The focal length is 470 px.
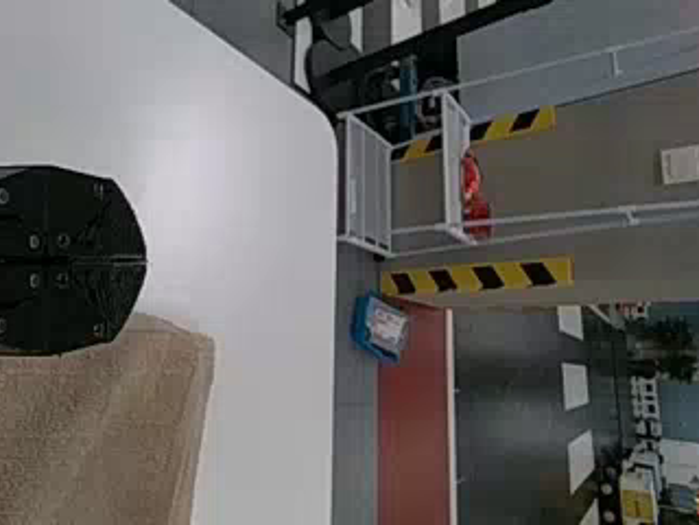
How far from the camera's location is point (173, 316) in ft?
1.032

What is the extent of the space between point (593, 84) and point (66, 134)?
205.5cm

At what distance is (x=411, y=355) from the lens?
245.1cm

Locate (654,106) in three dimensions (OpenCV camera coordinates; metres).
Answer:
(1.072, -0.555, 1.773)

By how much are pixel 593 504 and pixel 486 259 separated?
21.233 ft

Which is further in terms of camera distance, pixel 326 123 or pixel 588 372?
pixel 588 372

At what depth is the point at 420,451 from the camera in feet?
8.001

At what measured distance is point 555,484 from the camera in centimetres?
498.9

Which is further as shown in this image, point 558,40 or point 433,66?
point 433,66

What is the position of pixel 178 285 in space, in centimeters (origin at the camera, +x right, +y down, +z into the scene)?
(-12.0, 1.6, 31.9)

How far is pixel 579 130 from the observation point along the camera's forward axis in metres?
1.886

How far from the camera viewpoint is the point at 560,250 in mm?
1838

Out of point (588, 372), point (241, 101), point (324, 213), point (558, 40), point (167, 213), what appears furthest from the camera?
point (588, 372)

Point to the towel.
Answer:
(79, 427)

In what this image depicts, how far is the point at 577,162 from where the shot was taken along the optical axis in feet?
6.130

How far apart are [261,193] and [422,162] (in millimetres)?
1904

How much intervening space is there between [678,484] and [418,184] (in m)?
12.731

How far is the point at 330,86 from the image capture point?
1.968 m
